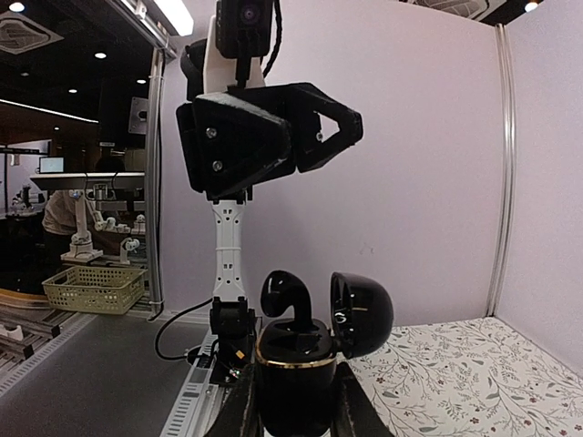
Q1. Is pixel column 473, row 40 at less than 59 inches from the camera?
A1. yes

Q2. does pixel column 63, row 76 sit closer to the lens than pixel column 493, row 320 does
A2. no

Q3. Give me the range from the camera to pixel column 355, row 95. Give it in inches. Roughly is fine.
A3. ~30 inches

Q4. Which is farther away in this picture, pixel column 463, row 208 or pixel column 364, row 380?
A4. pixel column 463, row 208

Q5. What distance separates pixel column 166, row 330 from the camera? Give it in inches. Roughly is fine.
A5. ~28 inches

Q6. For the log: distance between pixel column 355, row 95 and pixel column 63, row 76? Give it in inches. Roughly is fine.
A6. ~182 inches

